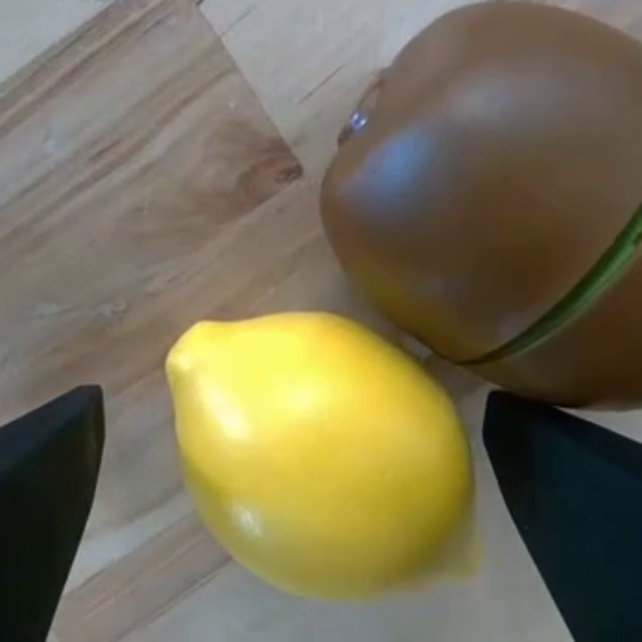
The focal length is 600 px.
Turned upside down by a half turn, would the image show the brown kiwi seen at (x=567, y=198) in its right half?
no
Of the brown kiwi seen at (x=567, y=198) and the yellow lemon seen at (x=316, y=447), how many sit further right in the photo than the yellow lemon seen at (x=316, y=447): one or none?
one
